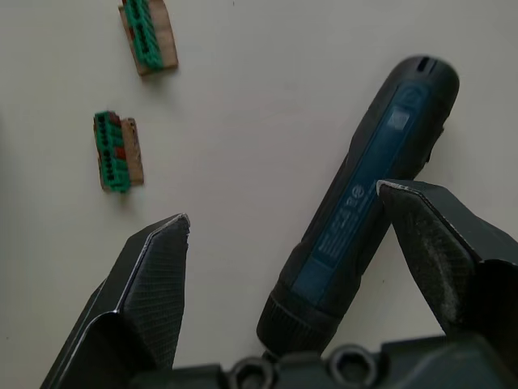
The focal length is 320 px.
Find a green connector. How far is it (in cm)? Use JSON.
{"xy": [142, 34], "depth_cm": 16.4}
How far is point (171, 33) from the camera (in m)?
0.17
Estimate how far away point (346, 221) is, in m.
0.14
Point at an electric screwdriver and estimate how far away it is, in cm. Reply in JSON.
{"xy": [400, 129], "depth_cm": 13.8}
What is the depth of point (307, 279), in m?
0.14
